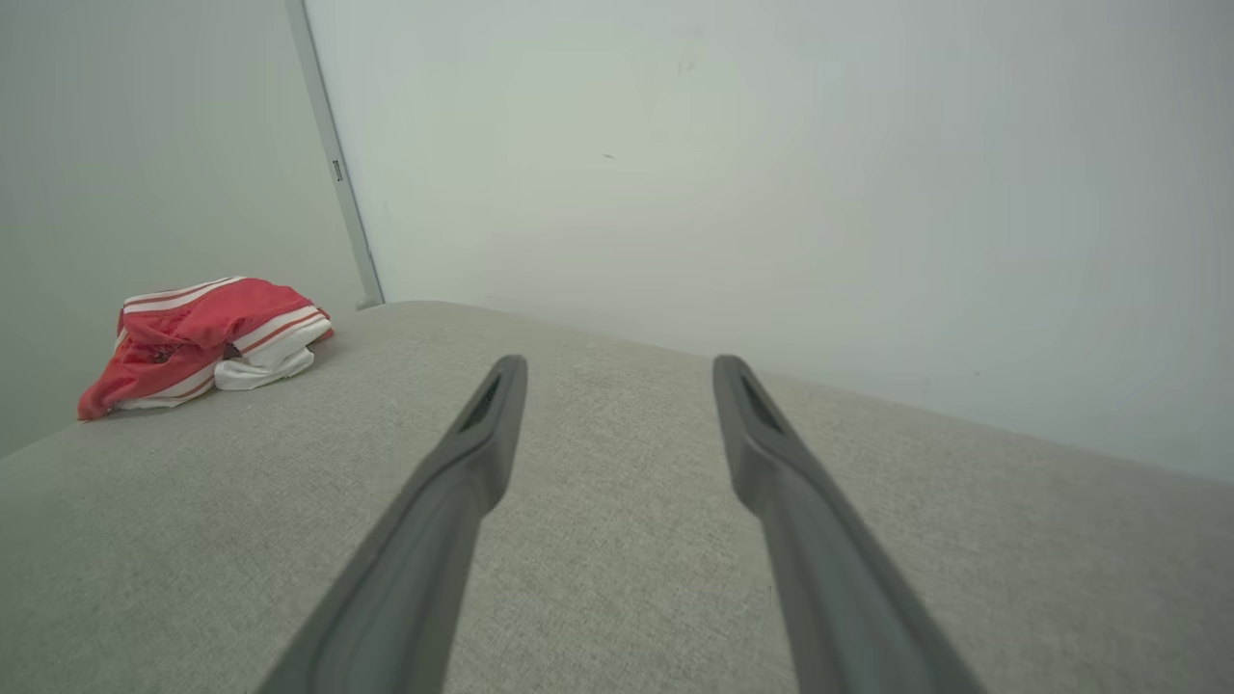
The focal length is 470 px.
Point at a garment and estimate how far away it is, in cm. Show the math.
Location: (208, 338)
Edges: (188, 287), (209, 390)
Size in the image = √((209 − 188)² + (390 − 287)²) = 105 px
True size ≈ 9.2 cm
Depth = focal length × true size / size in the image = 470 × 9.2 / 105 = 41.2 cm
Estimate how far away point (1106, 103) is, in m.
0.330
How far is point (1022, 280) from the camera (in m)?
0.399
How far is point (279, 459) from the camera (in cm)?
30.8
